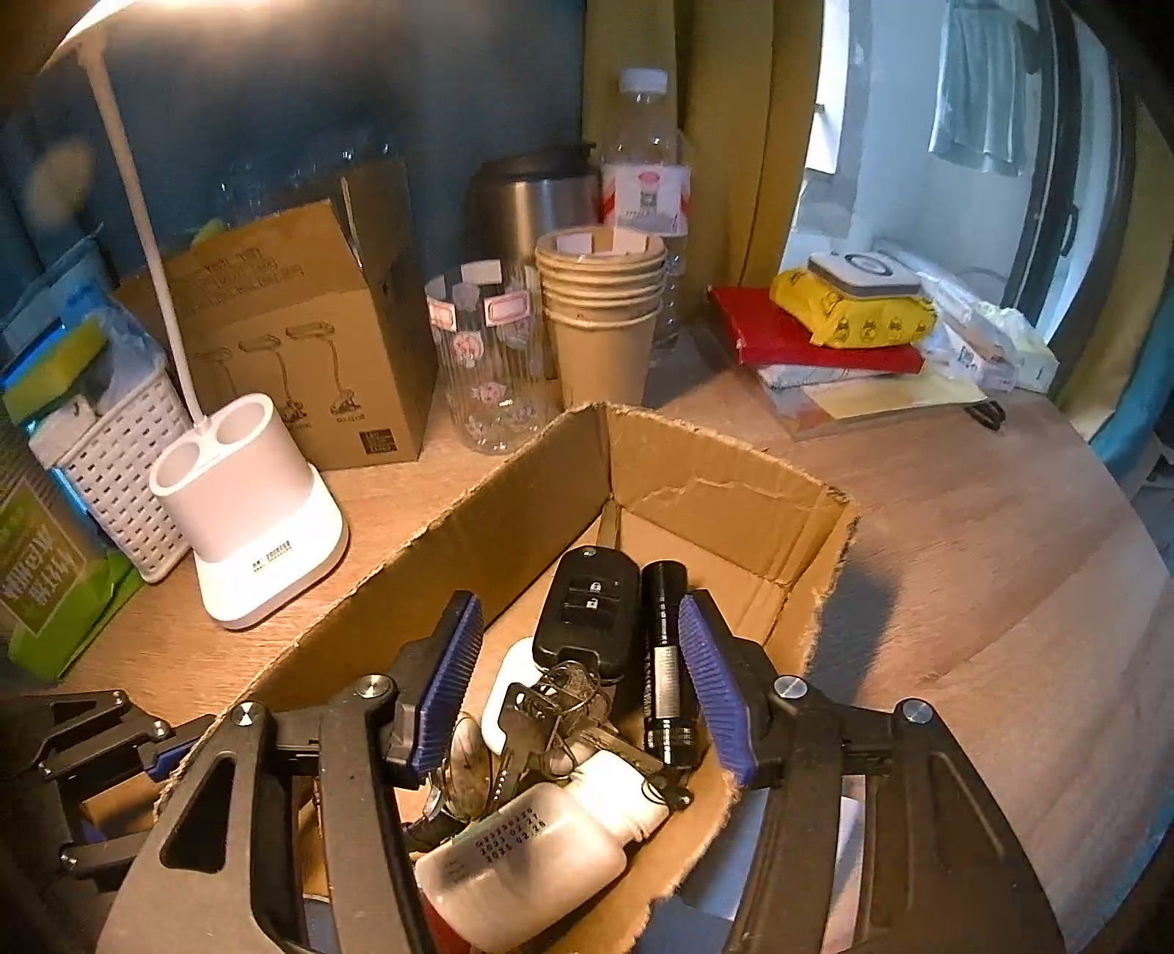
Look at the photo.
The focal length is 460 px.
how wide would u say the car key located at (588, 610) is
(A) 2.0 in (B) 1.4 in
B
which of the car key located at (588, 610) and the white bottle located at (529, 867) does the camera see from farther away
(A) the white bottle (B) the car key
B
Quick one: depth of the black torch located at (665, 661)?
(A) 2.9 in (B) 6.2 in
B
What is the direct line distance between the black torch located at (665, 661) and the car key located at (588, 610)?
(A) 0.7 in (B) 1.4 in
B
